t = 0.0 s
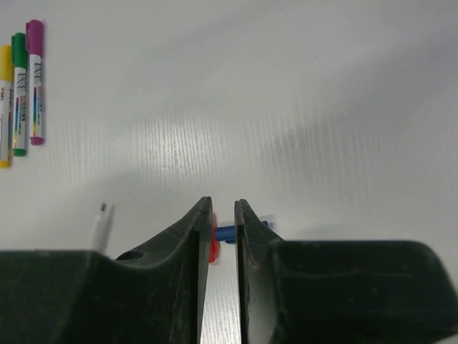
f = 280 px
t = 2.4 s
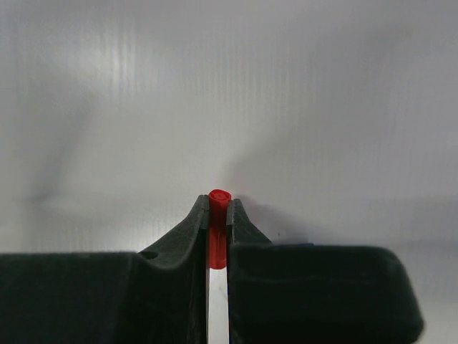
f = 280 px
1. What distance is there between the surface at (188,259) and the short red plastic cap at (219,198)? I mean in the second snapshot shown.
About 3.1 in
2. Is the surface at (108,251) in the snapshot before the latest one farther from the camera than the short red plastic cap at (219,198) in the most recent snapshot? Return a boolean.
True
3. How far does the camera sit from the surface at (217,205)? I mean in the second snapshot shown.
About 5.8 in
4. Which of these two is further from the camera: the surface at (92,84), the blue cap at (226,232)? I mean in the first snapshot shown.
The surface at (92,84)
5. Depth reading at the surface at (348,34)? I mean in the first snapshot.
About 8.0 in
